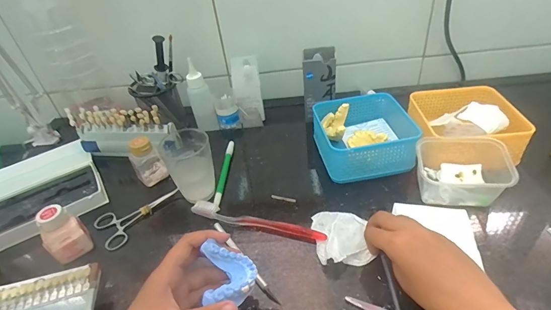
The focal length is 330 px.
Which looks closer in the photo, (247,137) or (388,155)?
(388,155)

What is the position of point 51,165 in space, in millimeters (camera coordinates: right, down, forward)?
(-387, 18, 577)

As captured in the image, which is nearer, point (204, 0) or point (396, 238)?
point (396, 238)

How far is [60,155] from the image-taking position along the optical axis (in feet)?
1.924

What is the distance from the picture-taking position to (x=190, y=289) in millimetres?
343

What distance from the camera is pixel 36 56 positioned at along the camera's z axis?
1.951ft

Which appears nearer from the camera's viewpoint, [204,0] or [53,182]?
[53,182]

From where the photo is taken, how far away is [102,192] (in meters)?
0.489

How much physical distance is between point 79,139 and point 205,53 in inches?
22.58

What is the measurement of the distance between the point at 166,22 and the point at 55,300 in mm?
760

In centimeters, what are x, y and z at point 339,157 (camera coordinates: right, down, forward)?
(9.0, 0.4, 46.8)

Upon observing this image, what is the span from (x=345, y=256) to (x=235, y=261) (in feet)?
0.415

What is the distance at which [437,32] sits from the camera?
2.130 ft

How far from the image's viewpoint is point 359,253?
39.2 cm

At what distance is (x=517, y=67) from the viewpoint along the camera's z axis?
68.5 centimetres

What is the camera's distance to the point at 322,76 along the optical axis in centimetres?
56.2

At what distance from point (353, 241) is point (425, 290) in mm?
118

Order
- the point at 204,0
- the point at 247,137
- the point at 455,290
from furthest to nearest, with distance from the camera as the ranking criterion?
the point at 204,0 > the point at 247,137 > the point at 455,290

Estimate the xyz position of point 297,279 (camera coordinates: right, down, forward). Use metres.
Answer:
(0.025, 0.141, 0.378)

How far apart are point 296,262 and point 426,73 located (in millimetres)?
517

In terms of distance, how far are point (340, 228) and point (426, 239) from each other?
0.126 meters

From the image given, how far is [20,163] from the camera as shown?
0.557 meters

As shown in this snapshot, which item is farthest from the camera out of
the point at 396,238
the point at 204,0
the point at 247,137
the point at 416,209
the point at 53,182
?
the point at 204,0
